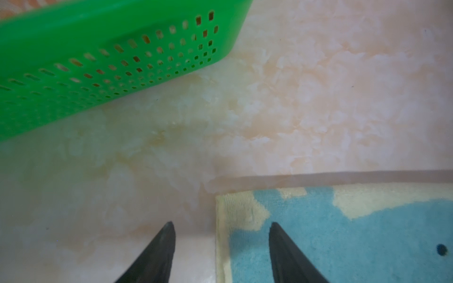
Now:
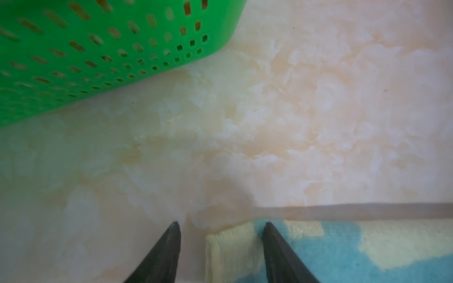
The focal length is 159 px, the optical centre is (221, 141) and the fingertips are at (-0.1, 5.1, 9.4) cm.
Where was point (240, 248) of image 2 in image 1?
[240, 204]
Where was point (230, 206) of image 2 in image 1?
[234, 176]
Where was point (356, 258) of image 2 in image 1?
[331, 211]
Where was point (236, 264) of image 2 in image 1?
[236, 215]
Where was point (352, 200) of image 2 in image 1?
[327, 169]
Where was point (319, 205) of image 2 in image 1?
[302, 174]
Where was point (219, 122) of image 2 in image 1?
[224, 113]
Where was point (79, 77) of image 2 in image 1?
[118, 83]
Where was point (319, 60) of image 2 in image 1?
[300, 64]
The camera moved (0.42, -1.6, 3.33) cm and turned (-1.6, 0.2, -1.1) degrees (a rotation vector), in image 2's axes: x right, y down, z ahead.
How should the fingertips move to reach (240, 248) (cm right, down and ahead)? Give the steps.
Match in image 1: (240, 204)
Lens distortion: small
Without the rotation = (240, 204) rotated by (1.6, -0.2, 1.1) degrees = (238, 199)
Shift in y = 199 − 248 = -49 px
Pixels from centre = 199 − 141 = 58 px
Depth = (focal length × move down − pixels from centre × move ahead) ÷ shift = (159 × (-1.6) − 58 × 3.33) ÷ (-49) = (-254.4 − 193.14) ÷ (-49) = -447.54 ÷ (-49) = 9.1 cm
Right of the camera ≈ 1.1 cm
Down from the camera ≈ 5.8 cm
Offset = (right, down, depth) − fingertips = (1.1, 5.8, 9.1) − (-0.1, 5.1, 9.4) = (1.2, 0.7, -0.3) cm
Between the fingers? yes
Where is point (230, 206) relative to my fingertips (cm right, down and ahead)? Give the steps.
Match in image 1: (234, 176)
Lens distortion: small
Without the rotation = (234, 176) rotated by (1.6, -0.2, 1.1) degrees = (233, 172)
Shift in y = 172 − 206 = -34 px
Pixels from centre = 172 − 141 = 31 px
Depth = (focal length × move down − pixels from centre × move ahead) ÷ shift = (159 × (-1.6) − 31 × 3.33) ÷ (-34) = (-254.4 − 103.23) ÷ (-34) = -357.63 ÷ (-34) = 10.5 cm
Right of the camera ≈ 0.7 cm
Down from the camera ≈ 4.1 cm
Offset = (right, down, depth) − fingertips = (0.7, 4.1, 10.5) − (-0.1, 5.1, 9.4) = (0.8, -1.0, 1.1) cm
Between the fingers? maybe
